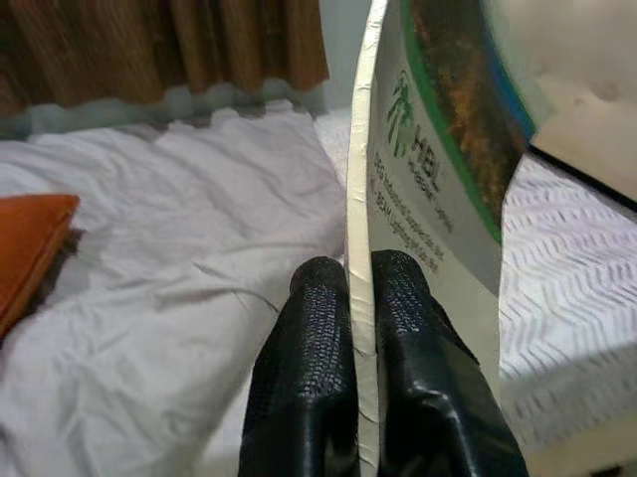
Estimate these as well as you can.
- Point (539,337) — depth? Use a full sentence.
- The distance between the lens and point (539,337) is 49 centimeters.
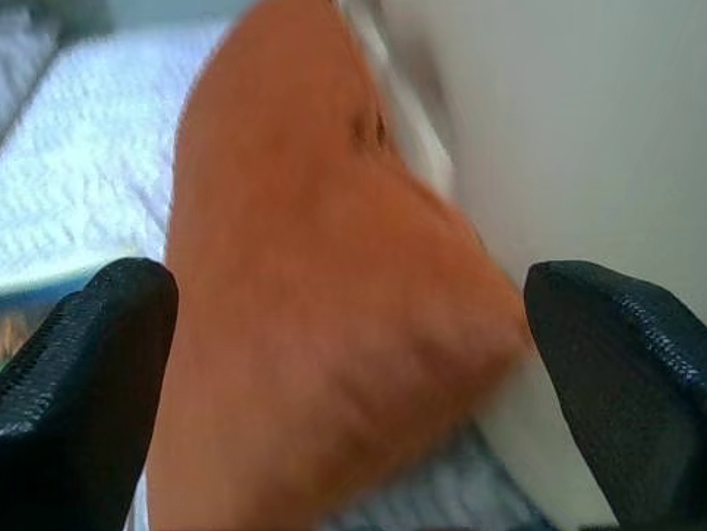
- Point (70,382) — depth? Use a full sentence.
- The distance between the lens and point (70,382) is 6 centimeters.
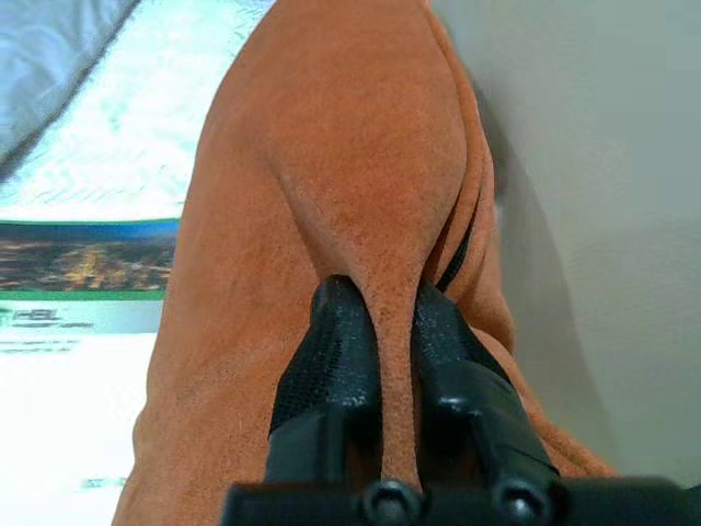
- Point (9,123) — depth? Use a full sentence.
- The distance between the lens and point (9,123) is 49 centimeters.
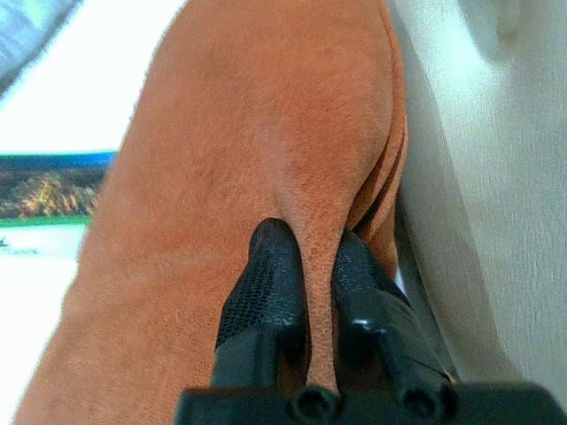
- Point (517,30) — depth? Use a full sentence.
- The distance between the lens and point (517,30) is 14 centimeters.
